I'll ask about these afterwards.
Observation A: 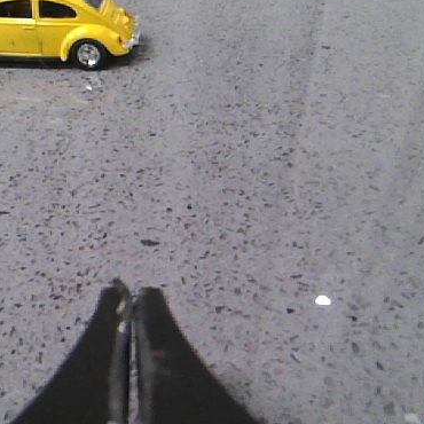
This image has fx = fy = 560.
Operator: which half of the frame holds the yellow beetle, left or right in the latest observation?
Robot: left
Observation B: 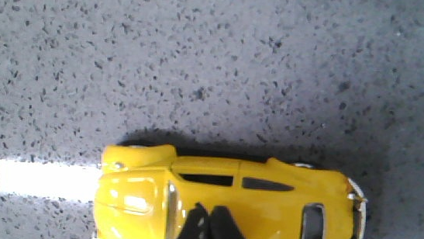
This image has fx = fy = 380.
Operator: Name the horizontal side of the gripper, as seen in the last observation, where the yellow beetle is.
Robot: right
